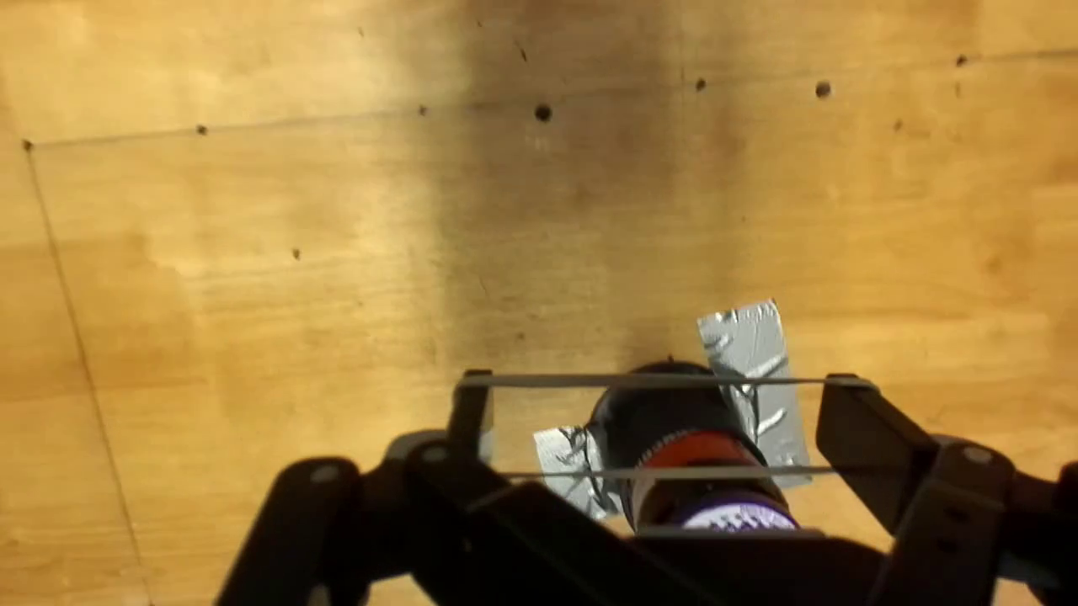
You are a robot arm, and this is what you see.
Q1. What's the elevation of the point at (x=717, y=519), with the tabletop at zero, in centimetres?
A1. 14 cm.

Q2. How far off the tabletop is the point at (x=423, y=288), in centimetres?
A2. 0 cm.

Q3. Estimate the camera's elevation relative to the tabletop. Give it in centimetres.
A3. 37 cm.

